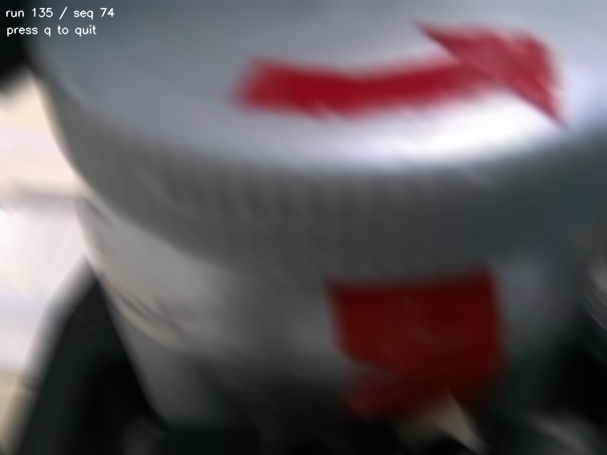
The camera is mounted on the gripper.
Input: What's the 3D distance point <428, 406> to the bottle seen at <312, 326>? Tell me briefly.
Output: Straight line: 0.7 inches.
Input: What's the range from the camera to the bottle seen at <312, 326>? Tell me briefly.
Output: The depth is 2.3 inches.
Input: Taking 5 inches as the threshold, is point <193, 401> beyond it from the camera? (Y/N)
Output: N.
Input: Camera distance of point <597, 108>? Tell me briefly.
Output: It's roughly 2.0 inches from the lens.
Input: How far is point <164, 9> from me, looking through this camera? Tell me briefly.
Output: 2.3 inches from the camera.
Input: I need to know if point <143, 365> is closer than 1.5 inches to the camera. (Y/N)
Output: N.
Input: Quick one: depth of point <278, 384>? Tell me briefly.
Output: About 2.5 inches.
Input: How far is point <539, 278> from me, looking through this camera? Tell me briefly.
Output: Around 2.5 inches.
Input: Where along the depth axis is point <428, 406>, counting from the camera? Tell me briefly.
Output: Its depth is about 2.7 inches.
